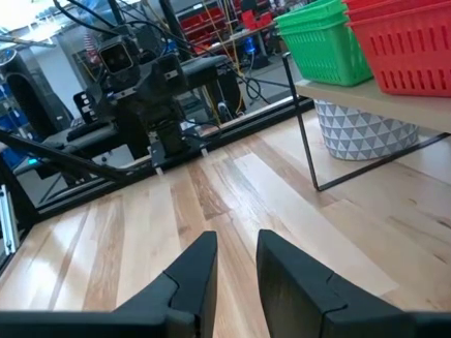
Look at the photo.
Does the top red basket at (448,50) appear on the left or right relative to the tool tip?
right
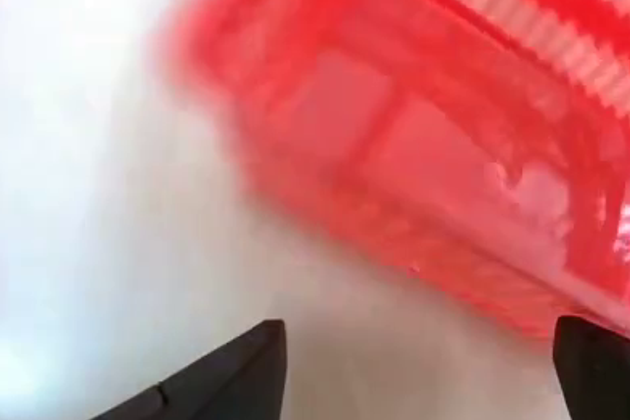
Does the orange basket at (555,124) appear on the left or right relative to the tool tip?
right
